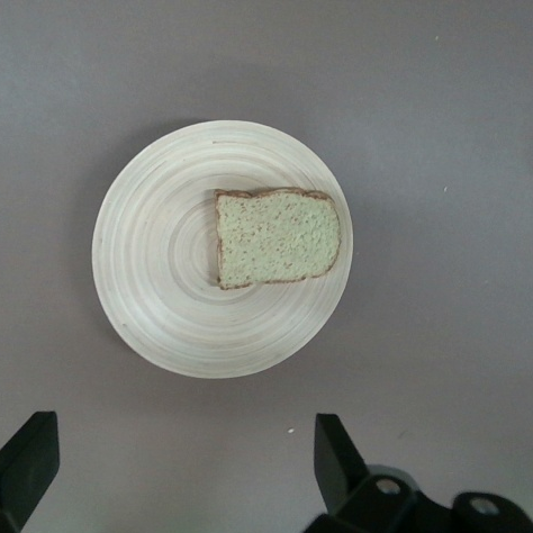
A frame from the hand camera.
How broad is the bread seen at (x=279, y=235)? Answer in millimeters. No need to be exact. Just the number. 139
Is the plate's width bigger than 740 millimetres? Write 1 for yes and 0 for no. 0
How far does the plate seen at (x=163, y=300) sit from the bread seen at (x=279, y=235)? Answer in millimeters. No need to be exact. Just the number. 157
What's the distance from my viewpoint to the plate? Answer in millimeters. No need to be exact. Just the number. 522
